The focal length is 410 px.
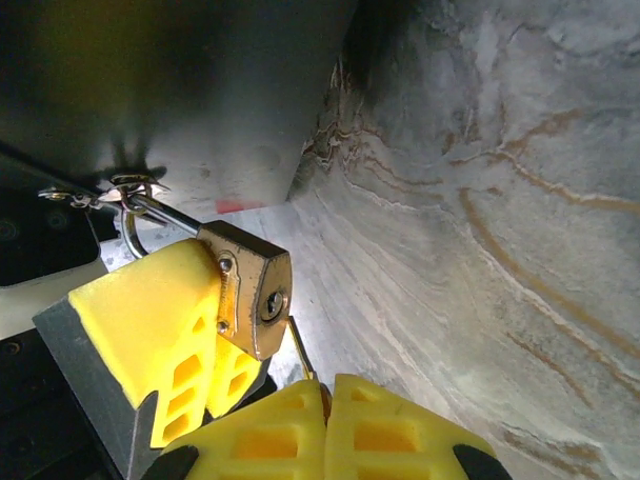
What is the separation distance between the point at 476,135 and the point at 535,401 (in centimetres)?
5.0

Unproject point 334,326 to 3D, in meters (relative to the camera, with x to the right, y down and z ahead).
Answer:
(0.007, 0.041, 0.192)

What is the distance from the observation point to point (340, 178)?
0.152 m

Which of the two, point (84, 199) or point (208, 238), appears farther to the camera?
point (84, 199)

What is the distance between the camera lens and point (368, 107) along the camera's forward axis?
120mm

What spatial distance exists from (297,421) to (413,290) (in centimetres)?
5.2

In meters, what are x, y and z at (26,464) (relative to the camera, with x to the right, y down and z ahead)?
(-0.087, 0.066, 0.120)

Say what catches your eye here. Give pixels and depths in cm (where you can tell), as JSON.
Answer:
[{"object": "keyhole", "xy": [274, 303], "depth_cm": 10.4}, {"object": "brass padlock", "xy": [252, 286], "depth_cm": 9.8}, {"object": "key", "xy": [301, 352]}, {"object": "hasp", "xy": [119, 188], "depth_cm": 13.5}]

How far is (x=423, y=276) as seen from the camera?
0.343 feet

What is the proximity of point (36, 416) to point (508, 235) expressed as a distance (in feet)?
0.478

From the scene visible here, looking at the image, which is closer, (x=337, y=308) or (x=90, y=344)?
(x=90, y=344)

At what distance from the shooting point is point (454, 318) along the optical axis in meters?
0.094

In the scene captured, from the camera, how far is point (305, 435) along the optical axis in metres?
0.067

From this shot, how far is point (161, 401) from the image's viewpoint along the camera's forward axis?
105 millimetres

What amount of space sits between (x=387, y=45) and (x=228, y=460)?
0.098 m

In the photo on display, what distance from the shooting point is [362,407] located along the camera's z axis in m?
0.075

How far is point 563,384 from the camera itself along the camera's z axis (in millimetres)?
66

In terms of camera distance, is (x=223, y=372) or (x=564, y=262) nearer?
(x=564, y=262)
